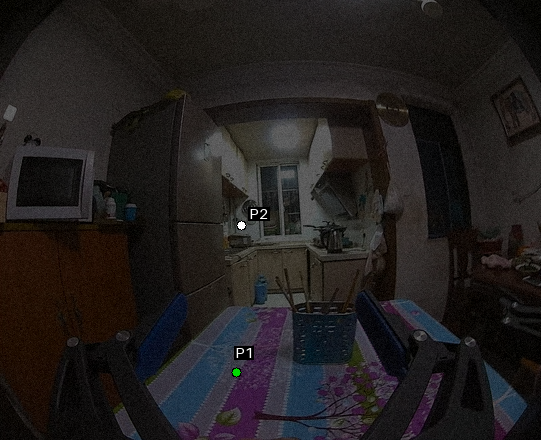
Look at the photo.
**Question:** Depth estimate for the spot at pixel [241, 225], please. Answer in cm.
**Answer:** 373

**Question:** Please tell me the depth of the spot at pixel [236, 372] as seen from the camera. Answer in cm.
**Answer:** 40

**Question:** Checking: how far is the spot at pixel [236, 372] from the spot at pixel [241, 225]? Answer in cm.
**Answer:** 338

